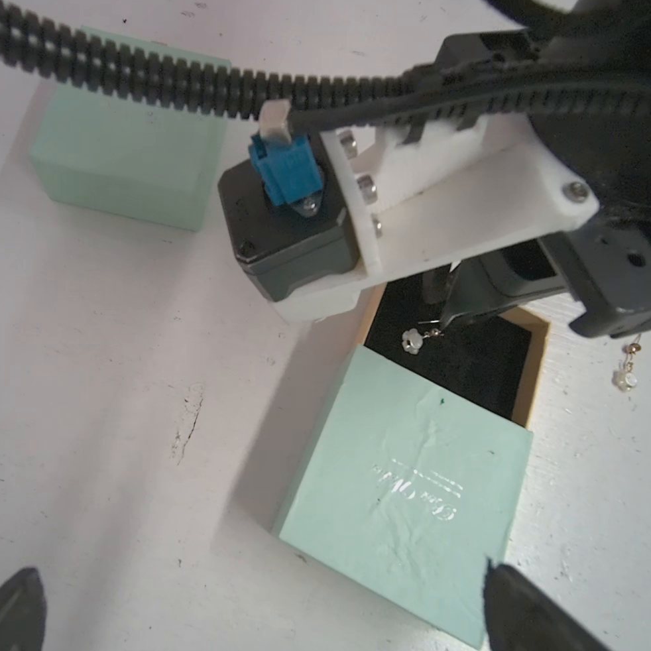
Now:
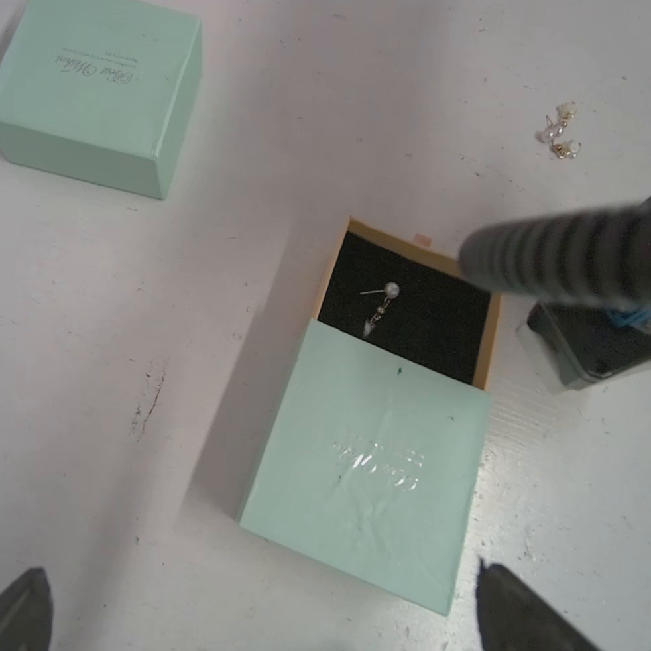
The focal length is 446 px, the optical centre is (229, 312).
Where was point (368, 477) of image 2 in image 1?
[406, 503]
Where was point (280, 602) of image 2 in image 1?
[321, 623]
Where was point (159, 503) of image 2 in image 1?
[200, 526]
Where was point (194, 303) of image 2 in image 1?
[228, 330]
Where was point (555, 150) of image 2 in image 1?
hidden
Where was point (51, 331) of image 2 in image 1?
[92, 360]
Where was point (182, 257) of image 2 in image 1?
[215, 286]
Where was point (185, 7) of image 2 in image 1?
[211, 49]
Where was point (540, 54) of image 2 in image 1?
hidden
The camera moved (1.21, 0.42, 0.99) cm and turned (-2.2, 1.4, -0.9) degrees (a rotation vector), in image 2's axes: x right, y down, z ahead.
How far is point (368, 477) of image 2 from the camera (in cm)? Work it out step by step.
Same point in image 1: (406, 503)
Lens distortion: small, but non-square pixels can throw off triangulation
Depth by eye ~ 18.7 cm
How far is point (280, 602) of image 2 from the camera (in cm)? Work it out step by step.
Same point in image 1: (321, 623)
Lens distortion: small, but non-square pixels can throw off triangulation
Depth by eye ~ 20.3 cm
